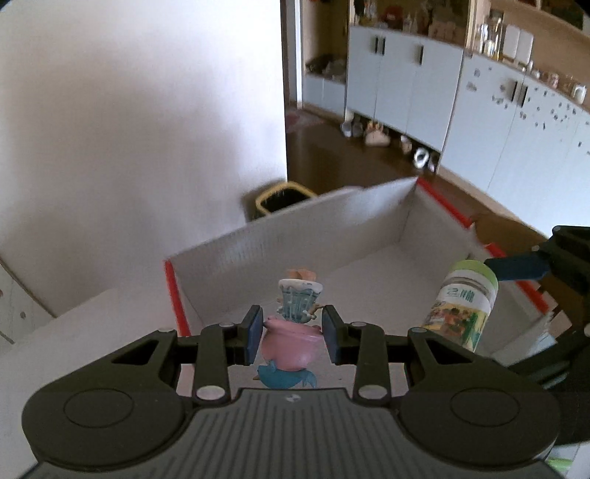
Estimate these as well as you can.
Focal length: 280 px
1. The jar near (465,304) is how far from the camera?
That's 14.6cm.
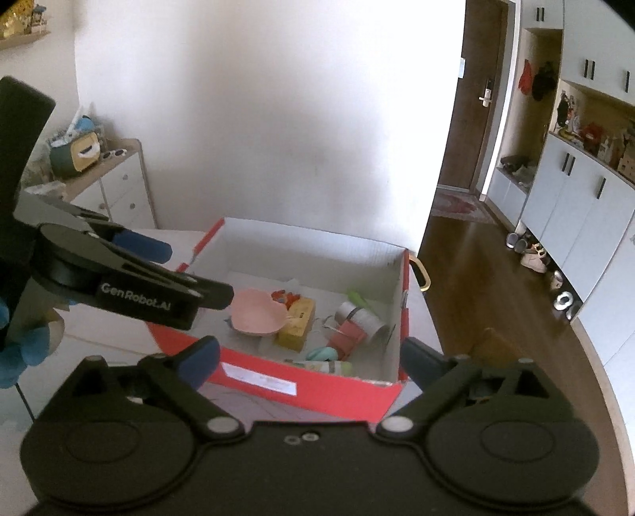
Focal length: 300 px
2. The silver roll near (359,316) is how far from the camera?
That's 38.3cm.
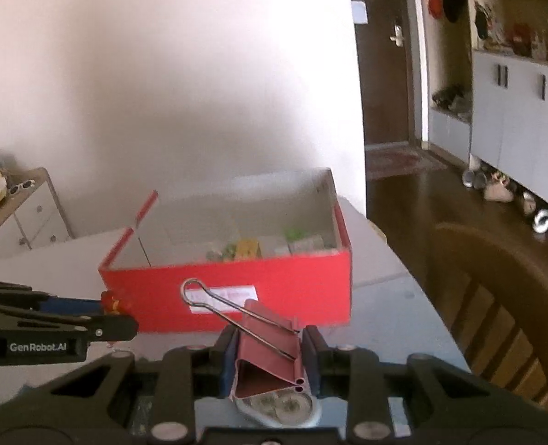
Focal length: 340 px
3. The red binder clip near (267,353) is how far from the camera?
That's 13.5cm.
